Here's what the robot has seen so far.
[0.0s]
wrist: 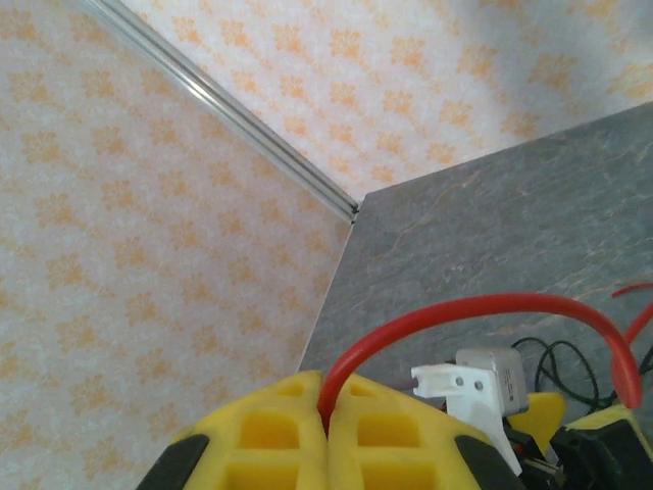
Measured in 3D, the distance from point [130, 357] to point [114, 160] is 32.0 cm.
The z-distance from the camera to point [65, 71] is 62.5 cm.
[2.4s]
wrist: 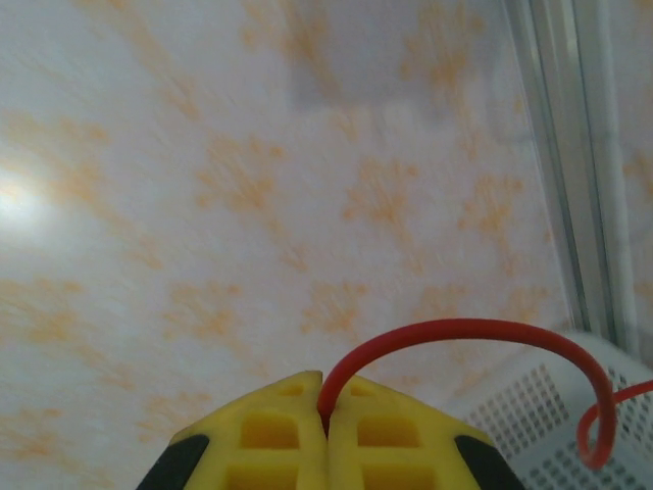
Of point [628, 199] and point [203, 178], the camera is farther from point [628, 199].
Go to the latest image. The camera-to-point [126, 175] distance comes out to 21.3 cm.
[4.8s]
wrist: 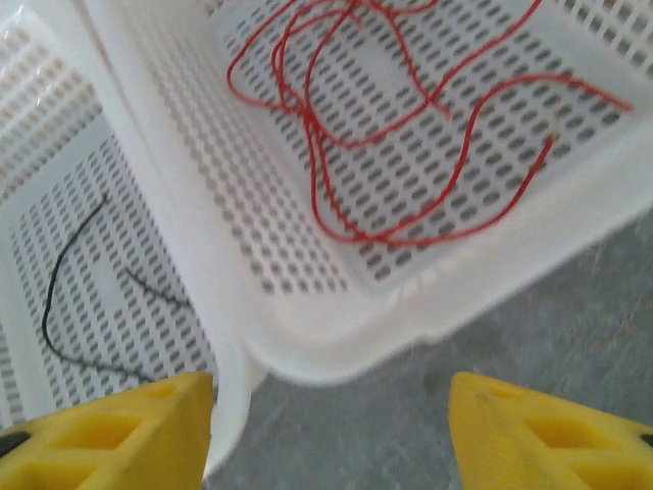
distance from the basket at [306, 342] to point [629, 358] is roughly 17.0 cm
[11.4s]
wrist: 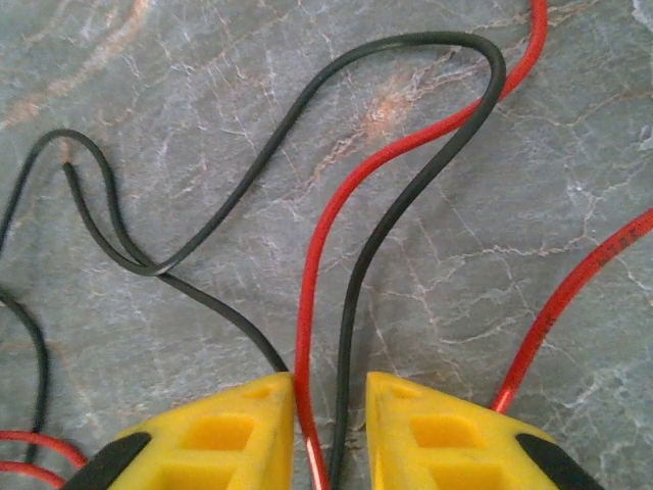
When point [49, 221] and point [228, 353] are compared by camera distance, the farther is point [49, 221].
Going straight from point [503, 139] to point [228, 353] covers 10.1 cm.
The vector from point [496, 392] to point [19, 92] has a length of 22.2 cm.
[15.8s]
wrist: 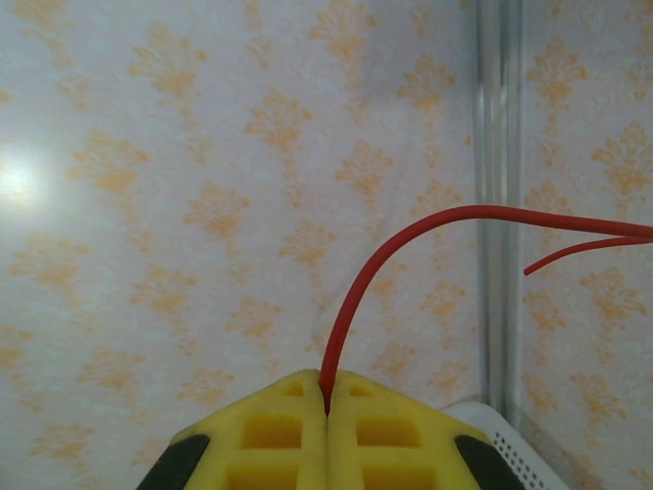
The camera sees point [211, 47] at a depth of 30.7 cm.
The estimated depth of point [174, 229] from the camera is 35.0 cm.
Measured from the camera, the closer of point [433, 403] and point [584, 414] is point [584, 414].
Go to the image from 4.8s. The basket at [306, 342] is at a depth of 15.6 cm.
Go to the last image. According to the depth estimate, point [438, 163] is 40.6 cm from the camera.
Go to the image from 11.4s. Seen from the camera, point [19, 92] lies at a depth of 17.7 cm.
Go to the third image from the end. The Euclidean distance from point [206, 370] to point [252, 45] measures 25.6 cm.
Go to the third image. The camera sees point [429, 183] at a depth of 25.2 cm.
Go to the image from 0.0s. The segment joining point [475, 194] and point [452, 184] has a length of 6.6 cm.
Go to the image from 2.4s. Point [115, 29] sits 18.5 cm from the camera.
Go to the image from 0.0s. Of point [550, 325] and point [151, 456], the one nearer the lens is point [550, 325].
